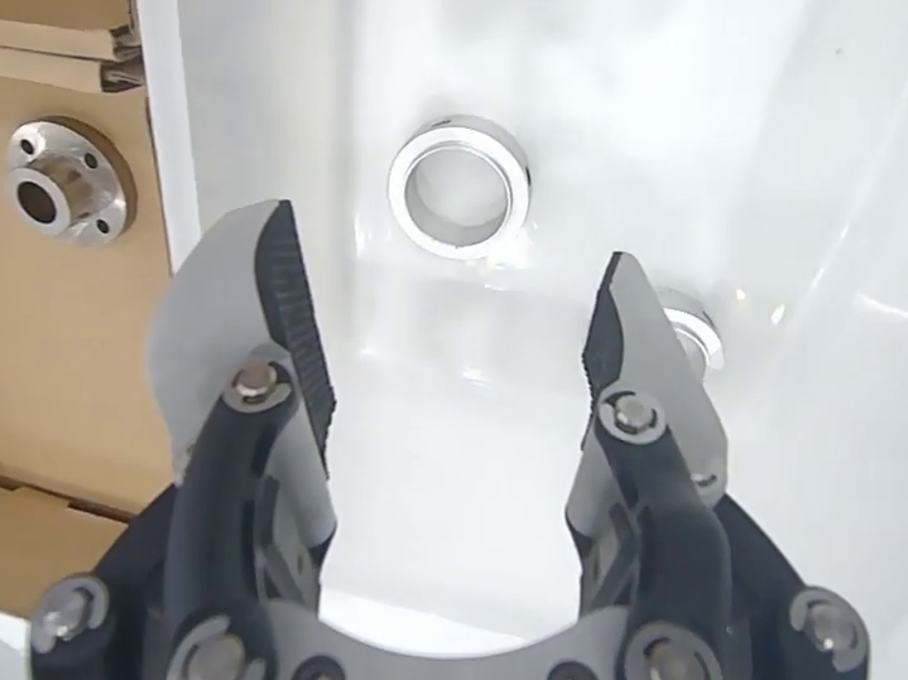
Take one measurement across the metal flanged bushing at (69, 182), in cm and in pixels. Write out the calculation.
Actual size ≈ 4.8 cm
Edges: (4, 182), (130, 182)
Size in pixels = 130 − 4 = 126 px
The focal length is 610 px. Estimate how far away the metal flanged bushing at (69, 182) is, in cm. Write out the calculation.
Distance = focal length × actual size ÷ size in pixels = 610 × 4.8 ÷ 126 = 23.2 cm
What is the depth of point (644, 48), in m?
0.185
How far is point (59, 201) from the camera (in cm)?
23.0
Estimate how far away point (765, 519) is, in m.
0.269
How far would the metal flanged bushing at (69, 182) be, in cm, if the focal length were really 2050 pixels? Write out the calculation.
Distance = focal length × actual size ÷ size in pixels = 2050 × 4.8 ÷ 126 = 78.1 cm
